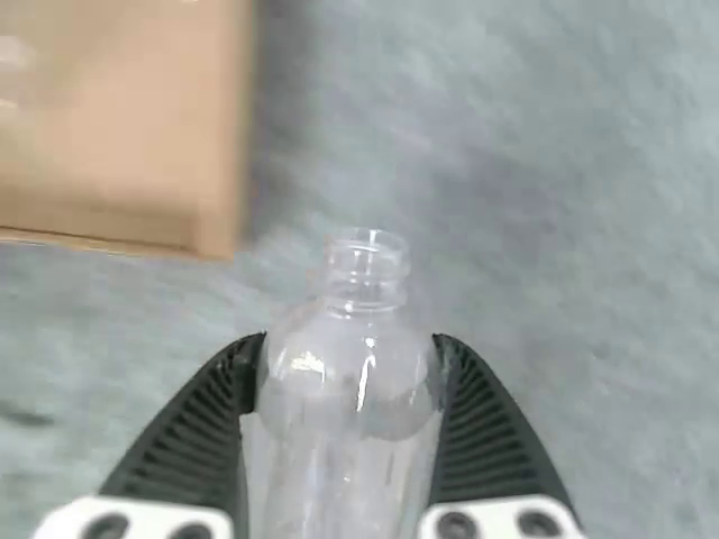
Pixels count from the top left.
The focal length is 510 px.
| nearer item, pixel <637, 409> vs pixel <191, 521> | pixel <191, 521> |
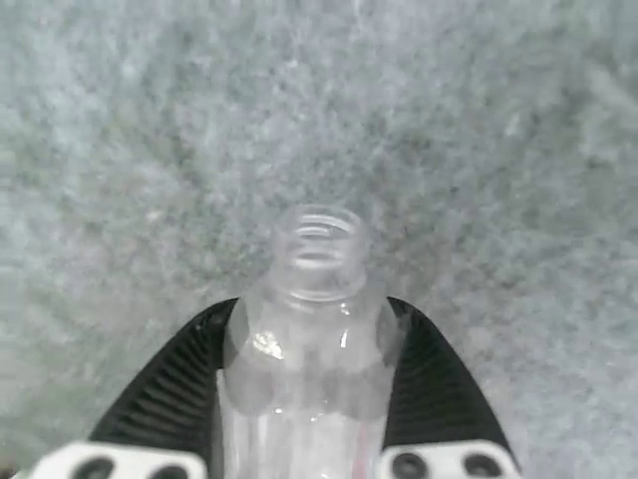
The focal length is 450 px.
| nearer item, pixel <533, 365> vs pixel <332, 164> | pixel <332, 164> |
